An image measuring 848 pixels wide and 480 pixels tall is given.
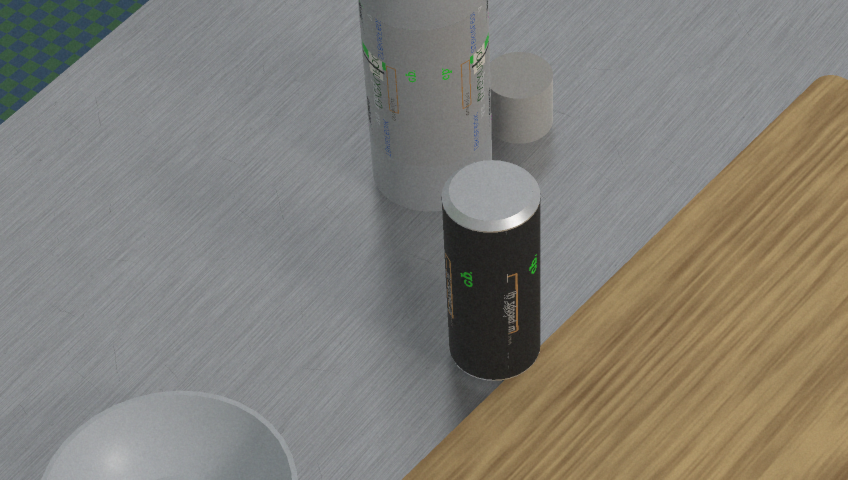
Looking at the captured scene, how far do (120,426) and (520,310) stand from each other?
0.23 metres

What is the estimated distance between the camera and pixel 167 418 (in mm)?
1135

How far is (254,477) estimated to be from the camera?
3.677 feet

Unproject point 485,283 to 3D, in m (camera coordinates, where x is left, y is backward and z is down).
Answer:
(-0.033, -1.110, 0.024)

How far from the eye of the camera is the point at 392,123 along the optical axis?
48.19 inches

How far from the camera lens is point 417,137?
1224 millimetres

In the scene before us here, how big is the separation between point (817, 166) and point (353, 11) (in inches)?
13.27

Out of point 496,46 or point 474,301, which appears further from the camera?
point 496,46

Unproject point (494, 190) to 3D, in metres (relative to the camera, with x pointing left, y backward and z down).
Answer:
(-0.038, -1.094, -0.026)

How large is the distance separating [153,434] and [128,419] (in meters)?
0.02

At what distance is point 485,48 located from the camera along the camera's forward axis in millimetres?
1204

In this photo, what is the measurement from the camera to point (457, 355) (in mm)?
1172

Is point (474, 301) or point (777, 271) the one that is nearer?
point (474, 301)

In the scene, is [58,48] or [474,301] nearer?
[474,301]

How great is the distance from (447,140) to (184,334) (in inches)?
7.68

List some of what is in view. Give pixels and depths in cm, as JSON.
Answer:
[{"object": "cylinder", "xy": [521, 97], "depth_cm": 128.0}]

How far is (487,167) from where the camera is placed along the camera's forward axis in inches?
43.54

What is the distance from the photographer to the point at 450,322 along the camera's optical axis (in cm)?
116.1
